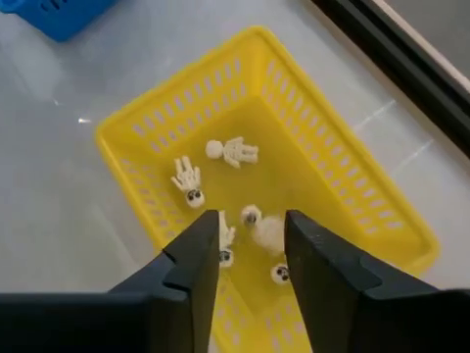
Operator: How far would the fingers have to move in a straight line to touch the white skeleton at (238,152)?
(A) 4 inches
(B) 2 inches
Robot: A
Operator: Is the yellow basket at (245,94) at a distance of less than 7 inches from the tips of the gripper fingers?
(A) No
(B) Yes
Robot: B
